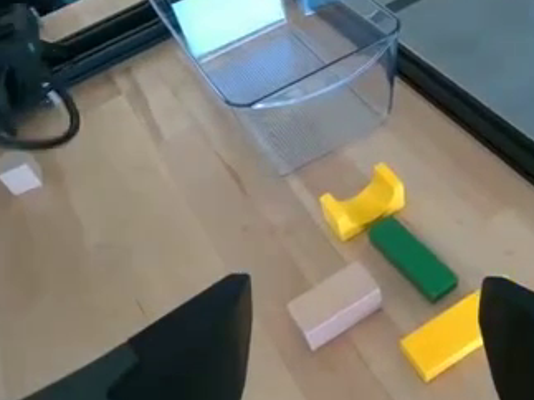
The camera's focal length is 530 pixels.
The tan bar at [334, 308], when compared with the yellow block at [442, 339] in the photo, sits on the left.
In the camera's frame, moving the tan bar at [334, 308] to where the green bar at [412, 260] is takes 0.06 metres to the right, 0.03 metres up and 0.03 metres forward.
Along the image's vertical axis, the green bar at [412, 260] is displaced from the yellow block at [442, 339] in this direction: up.
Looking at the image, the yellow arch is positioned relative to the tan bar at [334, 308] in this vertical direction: up.
